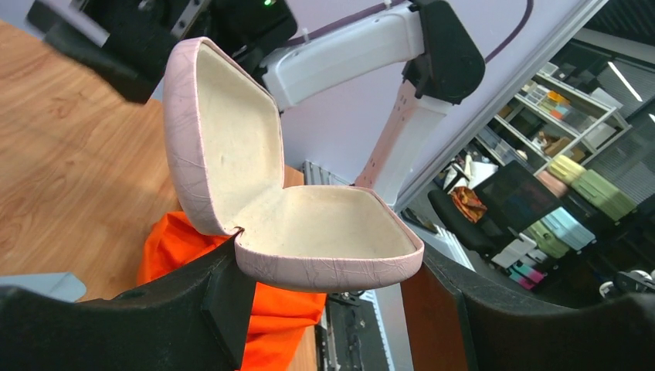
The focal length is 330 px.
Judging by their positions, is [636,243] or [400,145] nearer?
[400,145]

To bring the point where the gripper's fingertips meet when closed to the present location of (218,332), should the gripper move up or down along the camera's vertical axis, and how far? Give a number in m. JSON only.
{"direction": "down", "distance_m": 0.018}

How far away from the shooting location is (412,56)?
0.37 m

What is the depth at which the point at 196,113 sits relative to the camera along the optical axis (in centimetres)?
8.5

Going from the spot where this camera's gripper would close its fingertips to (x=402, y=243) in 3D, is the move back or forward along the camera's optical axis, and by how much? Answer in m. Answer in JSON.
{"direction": "back", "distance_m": 0.040}

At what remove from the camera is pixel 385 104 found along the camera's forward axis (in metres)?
0.80

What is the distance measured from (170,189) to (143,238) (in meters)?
0.11

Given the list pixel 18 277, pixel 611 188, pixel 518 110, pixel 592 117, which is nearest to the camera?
pixel 18 277

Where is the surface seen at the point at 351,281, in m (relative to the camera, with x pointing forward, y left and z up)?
(0.086, -0.005, -0.024)

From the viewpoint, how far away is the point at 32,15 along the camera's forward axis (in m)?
0.24

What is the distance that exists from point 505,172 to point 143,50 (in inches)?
112.77

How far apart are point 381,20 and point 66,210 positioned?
40.9cm

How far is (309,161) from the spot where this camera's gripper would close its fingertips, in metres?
0.72

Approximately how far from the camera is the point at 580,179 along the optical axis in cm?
345.2

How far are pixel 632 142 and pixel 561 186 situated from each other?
899mm

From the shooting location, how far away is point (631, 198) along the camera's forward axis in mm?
3377

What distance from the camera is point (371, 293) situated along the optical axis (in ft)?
2.00

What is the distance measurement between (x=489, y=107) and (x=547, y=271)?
3460 millimetres

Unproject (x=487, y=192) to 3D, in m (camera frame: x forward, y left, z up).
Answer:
(2.624, -1.219, -0.032)

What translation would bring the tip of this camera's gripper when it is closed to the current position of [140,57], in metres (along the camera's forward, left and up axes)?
(0.099, 0.145, 0.117)

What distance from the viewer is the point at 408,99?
0.43 m

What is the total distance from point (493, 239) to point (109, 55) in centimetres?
255.4

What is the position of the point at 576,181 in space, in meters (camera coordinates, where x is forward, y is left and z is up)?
(3.469, -2.557, 0.080)

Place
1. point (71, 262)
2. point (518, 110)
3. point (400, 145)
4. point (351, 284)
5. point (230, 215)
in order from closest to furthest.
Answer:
point (351, 284) → point (230, 215) → point (71, 262) → point (400, 145) → point (518, 110)

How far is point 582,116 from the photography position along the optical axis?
151.89 inches

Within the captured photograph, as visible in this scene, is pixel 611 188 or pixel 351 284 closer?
pixel 351 284
